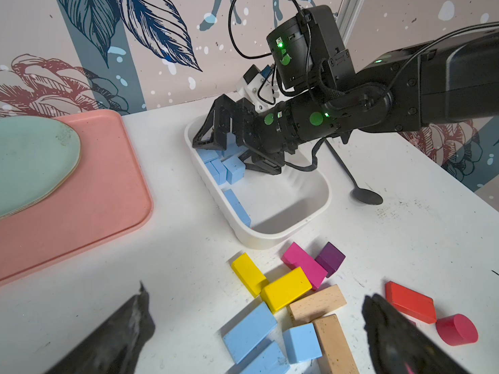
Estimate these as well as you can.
Q1. To put a marker next to the blue block near column 247, row 334 on the side farthest from the purple block near column 331, row 258, should it go on the right or left of the blue block near column 247, row 334 in the photo?
A: right
B: left
A1. B

Q2. Imagine arms parked at each side of the frame. Which arm, left or right, would need to stretch less to reach the purple block near column 331, row 258?
A: right
B: left
A2. A

